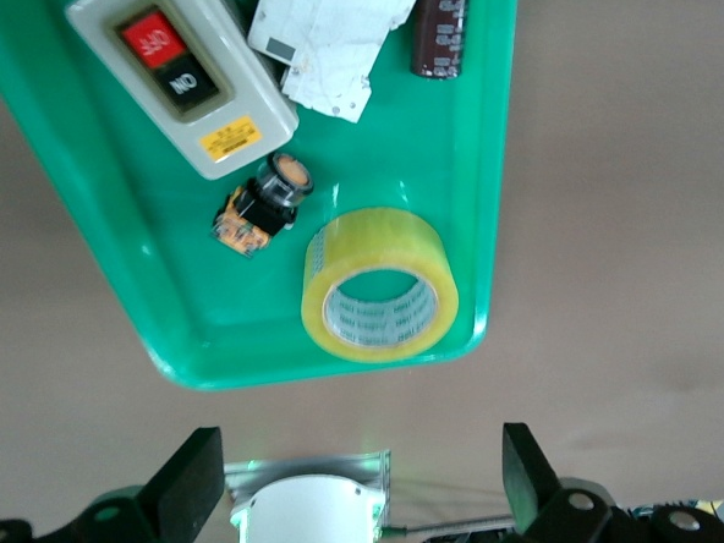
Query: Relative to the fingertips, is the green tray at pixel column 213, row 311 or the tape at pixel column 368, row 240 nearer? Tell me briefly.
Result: Closest is the tape.
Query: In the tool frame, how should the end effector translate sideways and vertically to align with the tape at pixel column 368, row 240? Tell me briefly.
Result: Move 0.007 m left and 0.059 m up.
